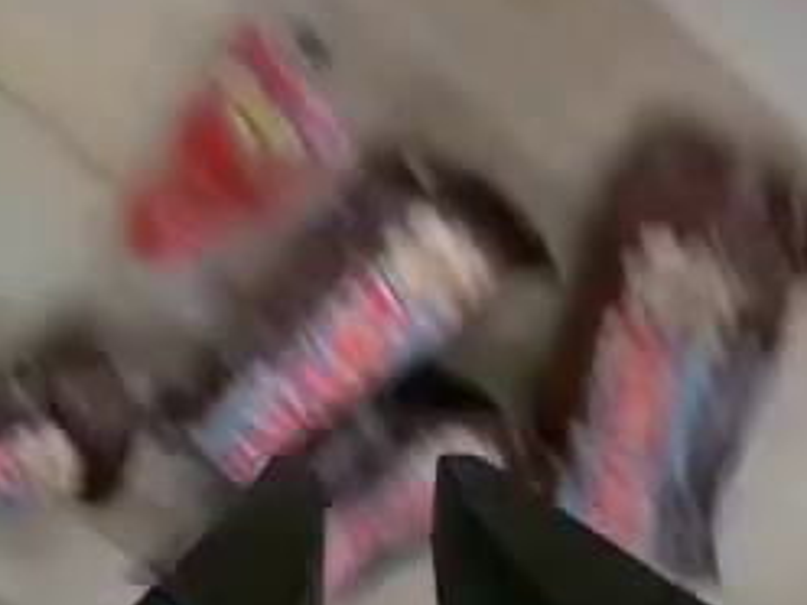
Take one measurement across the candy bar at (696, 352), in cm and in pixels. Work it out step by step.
True span ~ 3.3 cm
Edge pixels: (570, 307), (766, 378)
Span in the image = sqrt((766 - 570)**2 + (378 - 307)**2) = 208 px
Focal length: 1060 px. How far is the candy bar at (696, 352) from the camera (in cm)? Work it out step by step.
Distance = focal length * true span / span in the image = 1060 * 3.3 / 208 = 16.8 cm
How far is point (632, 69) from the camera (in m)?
0.171
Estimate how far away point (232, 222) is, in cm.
19.3
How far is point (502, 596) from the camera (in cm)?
8.6
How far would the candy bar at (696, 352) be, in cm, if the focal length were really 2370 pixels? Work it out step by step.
Distance = focal length * true span / span in the image = 2370 * 3.3 / 208 = 37.6 cm
